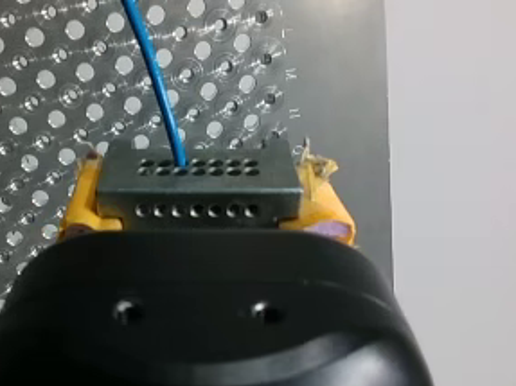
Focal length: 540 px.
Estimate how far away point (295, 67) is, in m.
0.28
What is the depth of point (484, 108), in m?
0.29
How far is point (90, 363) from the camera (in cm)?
6.7
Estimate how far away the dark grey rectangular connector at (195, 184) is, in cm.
12.9
